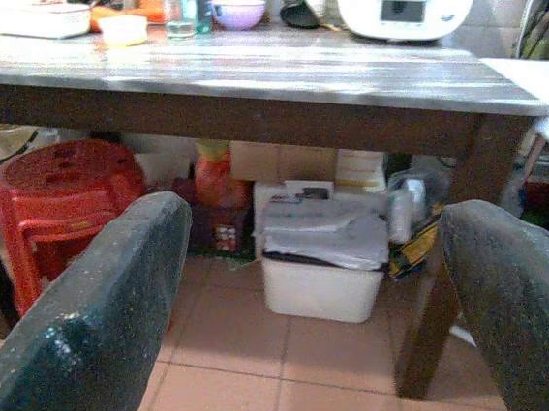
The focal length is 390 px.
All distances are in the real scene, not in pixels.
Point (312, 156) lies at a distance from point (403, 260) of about 38cm.
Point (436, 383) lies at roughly 92cm from the camera.
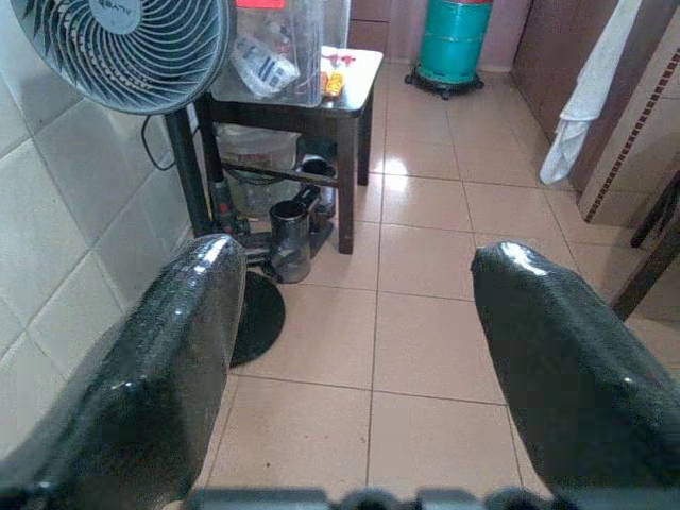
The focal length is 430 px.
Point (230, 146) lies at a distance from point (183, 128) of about 31cm.
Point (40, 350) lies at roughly 69cm from the camera.
